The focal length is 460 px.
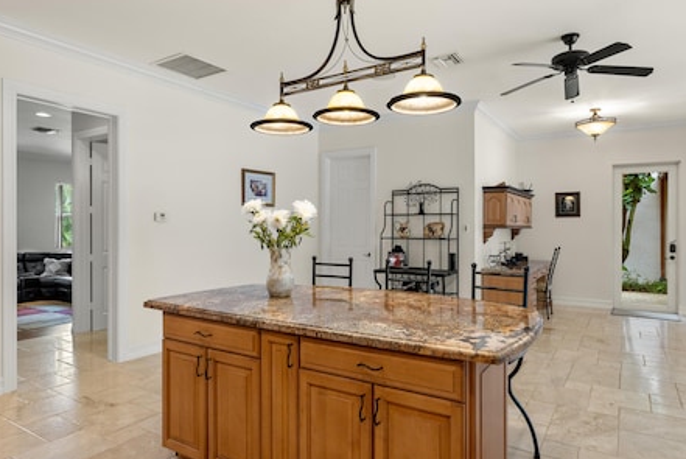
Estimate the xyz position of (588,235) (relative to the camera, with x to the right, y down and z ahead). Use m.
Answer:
(3.95, 0.10, 7.11)

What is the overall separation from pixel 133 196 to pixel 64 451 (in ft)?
8.01

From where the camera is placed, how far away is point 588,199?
7094 millimetres

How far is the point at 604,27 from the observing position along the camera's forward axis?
3.40m

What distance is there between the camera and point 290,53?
420cm

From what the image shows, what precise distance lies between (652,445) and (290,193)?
4.84 metres

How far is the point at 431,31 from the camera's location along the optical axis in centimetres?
361

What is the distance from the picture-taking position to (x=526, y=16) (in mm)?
3284

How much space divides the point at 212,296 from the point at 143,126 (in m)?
2.63

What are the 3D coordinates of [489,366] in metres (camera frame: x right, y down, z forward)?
(0.58, 0.54, 1.78)

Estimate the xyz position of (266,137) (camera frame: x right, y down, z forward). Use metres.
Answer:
(-0.95, -1.16, 5.97)

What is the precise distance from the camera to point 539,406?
3247mm

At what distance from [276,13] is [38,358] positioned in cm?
397

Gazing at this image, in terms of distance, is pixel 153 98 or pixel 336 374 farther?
pixel 153 98

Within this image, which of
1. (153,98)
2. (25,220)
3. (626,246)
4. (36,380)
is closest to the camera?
(36,380)

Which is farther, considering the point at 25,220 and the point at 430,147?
the point at 25,220

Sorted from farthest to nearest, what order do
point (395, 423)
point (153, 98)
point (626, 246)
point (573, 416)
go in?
point (626, 246), point (153, 98), point (573, 416), point (395, 423)

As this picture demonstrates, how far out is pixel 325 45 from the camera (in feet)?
13.1

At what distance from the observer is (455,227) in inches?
222

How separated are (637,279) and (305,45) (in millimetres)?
6992

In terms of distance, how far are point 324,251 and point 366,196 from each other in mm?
1020

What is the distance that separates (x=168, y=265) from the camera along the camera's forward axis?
4.92 meters

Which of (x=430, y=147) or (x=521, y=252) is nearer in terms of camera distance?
(x=430, y=147)
